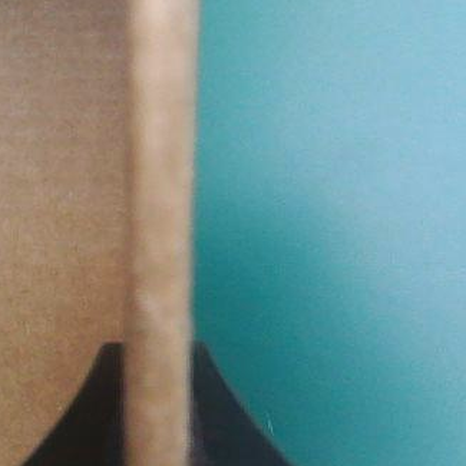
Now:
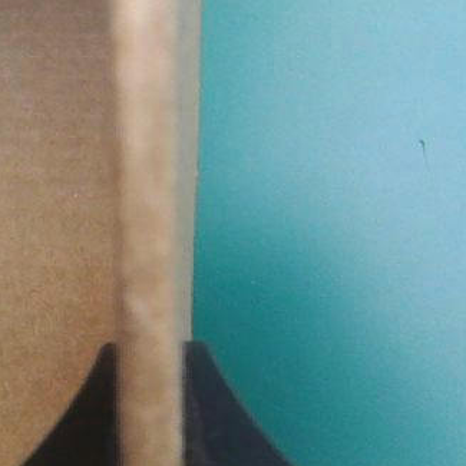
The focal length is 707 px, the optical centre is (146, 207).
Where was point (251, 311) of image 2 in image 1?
[296, 274]
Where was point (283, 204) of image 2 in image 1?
[336, 164]
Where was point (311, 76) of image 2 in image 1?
[375, 30]
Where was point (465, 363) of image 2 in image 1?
out of view
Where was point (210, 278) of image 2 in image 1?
[254, 237]
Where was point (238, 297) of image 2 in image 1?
[283, 258]
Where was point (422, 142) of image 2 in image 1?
out of view
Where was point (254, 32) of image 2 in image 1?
out of view
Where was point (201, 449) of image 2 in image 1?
on the gripper
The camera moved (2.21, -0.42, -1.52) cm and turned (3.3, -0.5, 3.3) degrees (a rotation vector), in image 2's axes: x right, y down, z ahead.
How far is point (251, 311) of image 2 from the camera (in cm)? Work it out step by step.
Match in image 1: (296, 274)
Lens distortion: small
Corrected for the turn = (296, 274) rotated by (-3.3, 0.5, -3.3) degrees = (308, 306)
Shift in x = 308 - 251 = 57 px
Pixels from centre = 308 - 146 = 162 px
Depth = (focal length * move right - pixels from centre * move ahead) / shift = (707 * 2.21 - 162 * (-1.52)) / 57 = (1562.47 - (-246.24)) / 57 = 1808.71 / 57 = 31.7 cm
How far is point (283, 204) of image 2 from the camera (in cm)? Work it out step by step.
Match in image 1: (336, 164)
Lens distortion: small
Corrected for the turn = (336, 164) rotated by (-3.3, 0.5, -3.3) degrees = (341, 194)
Shift in x = 341 - 283 = 58 px
Pixels from centre = 341 - 146 = 195 px
Depth = (focal length * move right - pixels from centre * move ahead) / shift = (707 * 2.21 - 195 * (-1.52)) / 58 = (1562.47 - (-296.4)) / 58 = 1858.87 / 58 = 32.0 cm
